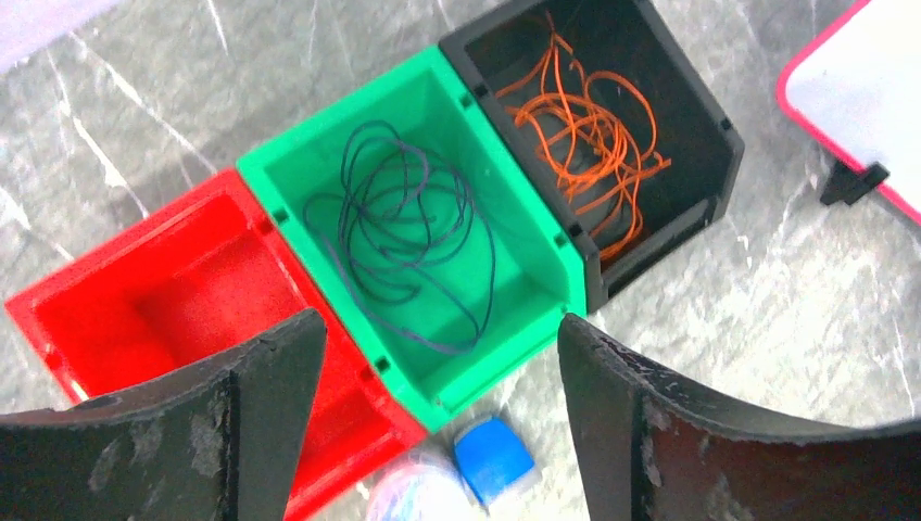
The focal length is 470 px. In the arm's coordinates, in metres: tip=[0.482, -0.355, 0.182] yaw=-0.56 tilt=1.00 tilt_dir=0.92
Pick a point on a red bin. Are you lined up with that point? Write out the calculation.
Red bin: at (197, 279)
Going straight down, the gripper lands at: (416, 315)
Gap right in the image ≈ -0.140 m
Gap up in the image ≈ 0.021 m
Image right, in the arm's axes = (cos(yaw), sin(yaw)) = (cos(-0.56), sin(-0.56)) = (0.847, -0.531)
Image up, in the arm's axes = (-sin(yaw), cos(yaw)) = (0.531, 0.847)
Move = gap right * image right + gap up * image up = -0.140 * (0.847, -0.531) + 0.021 * (0.531, 0.847) = (-0.107, 0.092) m
Goal = tip + move = (0.482, -0.355) + (-0.107, 0.092) = (0.375, -0.263) m
Length of the move = sqrt((-0.107)^2 + 0.092^2) = 0.141 m
Lined up (within 0.02 m)? 0.141 >= 0.02, so no
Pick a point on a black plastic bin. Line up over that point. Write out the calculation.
Black plastic bin: at (615, 32)
Going straight down, the gripper lands at: (416, 315)
Gap right in the image ≈ 0.114 m
Gap up in the image ≈ 0.173 m
Image right, in the arm's axes = (cos(yaw), sin(yaw)) = (cos(-0.56), sin(-0.56)) = (0.847, -0.531)
Image up, in the arm's axes = (-sin(yaw), cos(yaw)) = (0.531, 0.847)
Move = gap right * image right + gap up * image up = 0.114 * (0.847, -0.531) + 0.173 * (0.531, 0.847) = (0.188, 0.086) m
Goal = tip + move = (0.482, -0.355) + (0.188, 0.086) = (0.670, -0.269) m
Length of the move = sqrt(0.188^2 + 0.086^2) = 0.207 m
Lined up before the move (within 0.02 m)? 0.207 >= 0.02, so no
